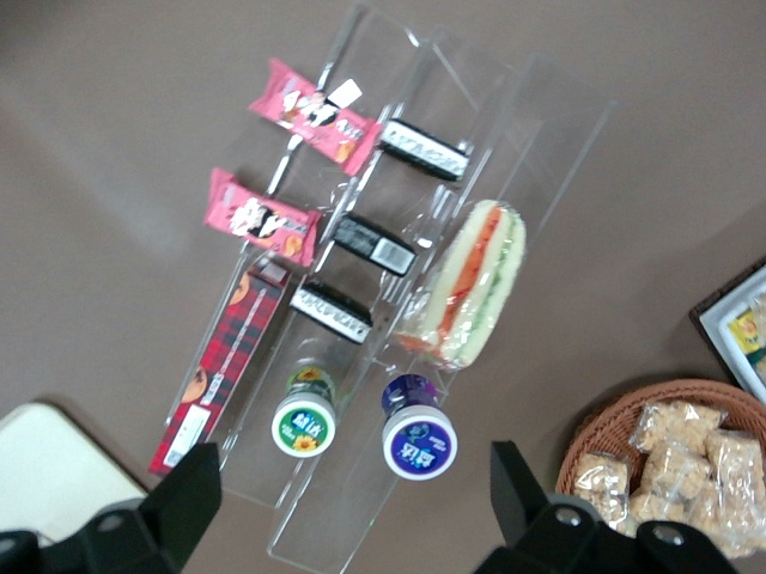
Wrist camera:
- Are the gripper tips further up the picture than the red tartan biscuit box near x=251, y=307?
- No
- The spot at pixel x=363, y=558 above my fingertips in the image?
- No
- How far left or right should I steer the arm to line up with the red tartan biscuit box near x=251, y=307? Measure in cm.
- Left: 12.0 cm
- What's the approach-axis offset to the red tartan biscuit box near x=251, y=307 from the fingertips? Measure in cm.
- 27.9 cm
